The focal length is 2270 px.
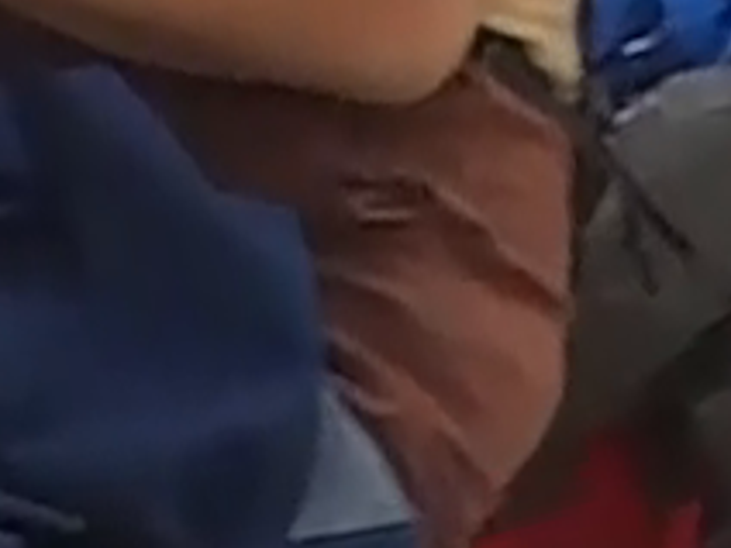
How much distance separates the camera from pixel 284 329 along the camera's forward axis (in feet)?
2.463

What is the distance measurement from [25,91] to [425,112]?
8.12 inches

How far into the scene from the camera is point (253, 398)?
729mm

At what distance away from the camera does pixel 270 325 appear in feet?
2.454

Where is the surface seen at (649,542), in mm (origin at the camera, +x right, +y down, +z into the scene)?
(240, 228, 1912)

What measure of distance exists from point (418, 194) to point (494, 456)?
0.113 m

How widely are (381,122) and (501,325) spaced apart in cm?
10.7

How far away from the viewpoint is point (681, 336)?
158.7 centimetres

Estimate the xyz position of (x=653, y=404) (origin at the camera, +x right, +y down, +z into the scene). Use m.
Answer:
(0.218, 0.099, 1.709)

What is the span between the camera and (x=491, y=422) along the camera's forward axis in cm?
93.7

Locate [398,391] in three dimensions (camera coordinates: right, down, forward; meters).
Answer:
(0.013, 0.046, 0.892)

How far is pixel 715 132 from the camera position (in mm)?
1542

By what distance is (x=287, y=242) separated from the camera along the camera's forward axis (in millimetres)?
775

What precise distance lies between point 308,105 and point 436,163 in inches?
3.57

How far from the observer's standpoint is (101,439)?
0.696 metres

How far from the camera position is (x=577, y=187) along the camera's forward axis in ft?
3.333
